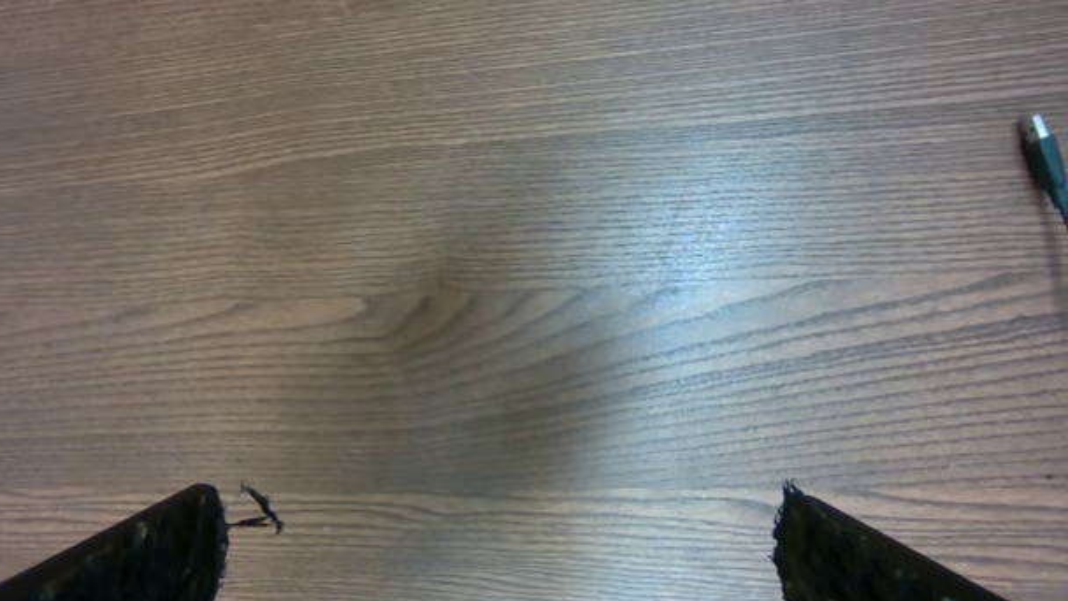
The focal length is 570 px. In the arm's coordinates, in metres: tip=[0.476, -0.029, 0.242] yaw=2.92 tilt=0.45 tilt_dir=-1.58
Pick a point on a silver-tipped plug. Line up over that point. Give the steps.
Silver-tipped plug: pixel (1040, 157)
Going straight down, the gripper lands at: (547, 367)
Gap right in the picture ≈ 0.262 m
Gap up in the picture ≈ 0.119 m
Picture right, in the arm's axes = (cos(yaw), sin(yaw)) = (cos(2.92), sin(2.92)) = (-0.976, 0.220)
Picture up, in the arm's axes = (-sin(yaw), cos(yaw)) = (-0.220, -0.976)
Move = gap right × picture right + gap up × picture up = 0.262 × (-0.976, 0.220) + 0.119 × (-0.220, -0.976) = (-0.282, -0.059) m
New position = tip + move = (0.476, -0.029) + (-0.282, -0.059) = (0.194, -0.088) m
Length of the move = √((-0.282)² + (-0.059)²) = 0.288 m
Lined up before the move (within 0.02 m)? 0.288 ≥ 0.02, so no
